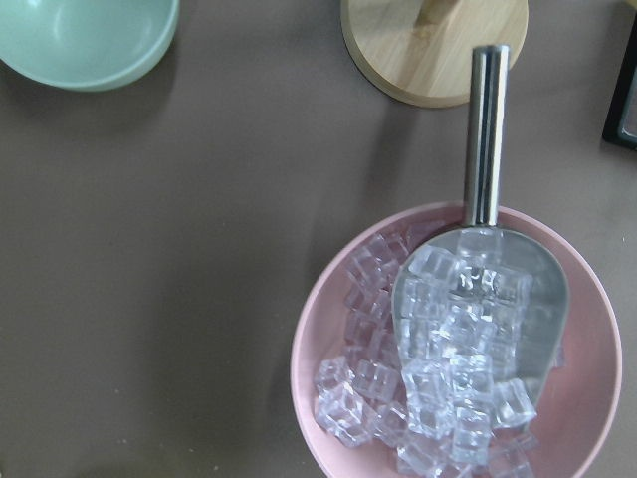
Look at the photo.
the point at 343,380 further from lens than the point at 114,132
True or false?
Answer: False.
What's the distance from my viewpoint to the point at 599,24?
Answer: About 38.2 centimeters.
Range to the point at 48,273?
Answer: About 35.1 centimeters.
Find the depth of the point at 133,243.
Answer: About 35.6 centimeters.
Depth to the point at 275,169, please.
Answer: About 36.3 centimeters.
The point at 88,100 — depth?
Answer: About 35.5 centimeters.
